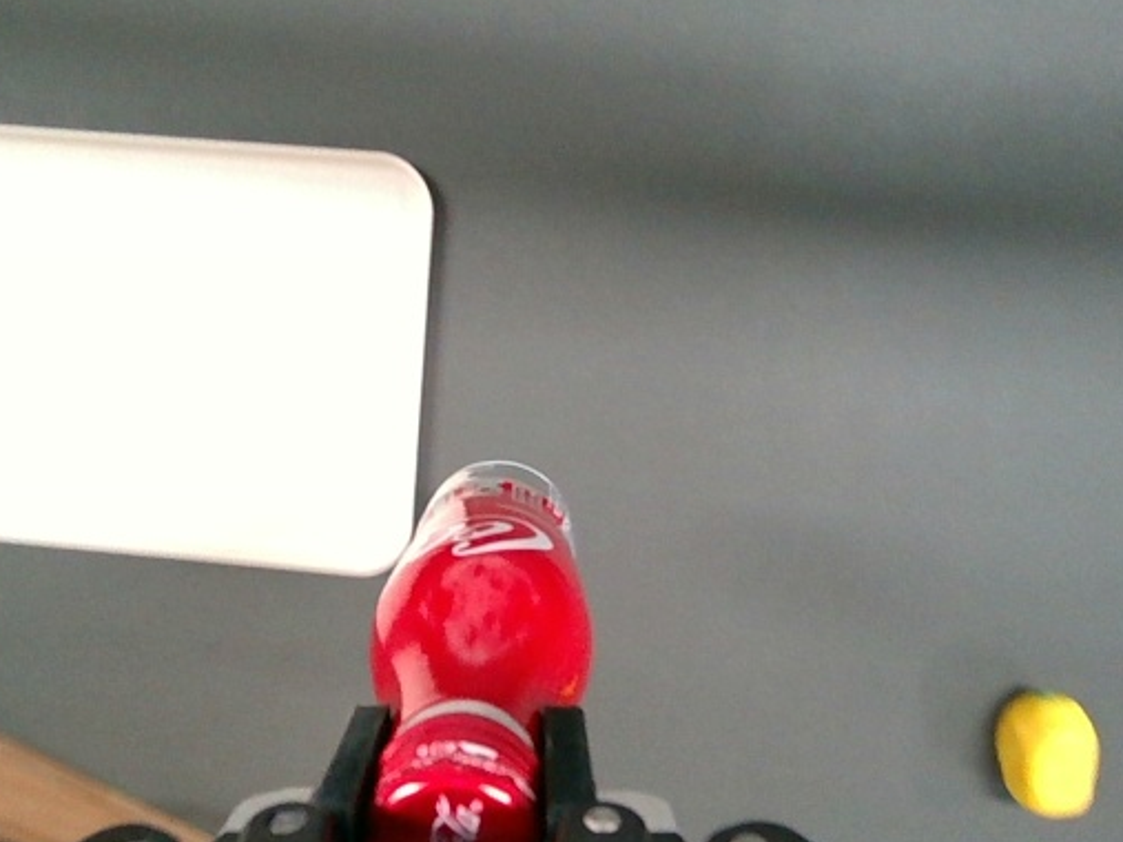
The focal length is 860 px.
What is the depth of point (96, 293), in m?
0.543
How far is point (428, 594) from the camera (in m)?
0.159
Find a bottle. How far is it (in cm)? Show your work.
Position in the image: (481, 643)
Opposite edges: (376, 693), (578, 698)
Size in the image = √((578 - 376)² + (698 - 693)²) = 202 px
Physical size ≈ 3.6 cm
Depth = focal length · physical size / size in the image = 860 · 3.6 / 202 = 15.3 cm
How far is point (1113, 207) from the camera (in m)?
0.519
